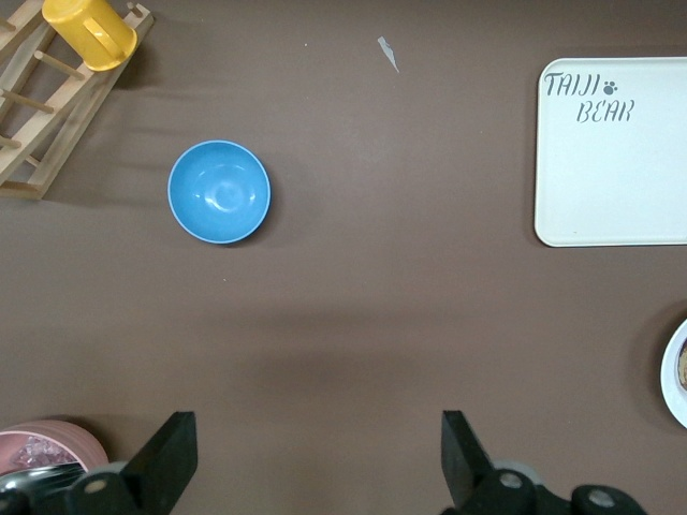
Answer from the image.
> which way does the pink bowl at (68, 435) need to move to get to the blue bowl at (218, 188)? left or right?
right
> Does the blue bowl at (218, 188) have a width below 24 cm? Return a boolean.
true
> If the pink bowl at (68, 435) is your reference, is the blue bowl at (218, 188) up or down in this image?
up
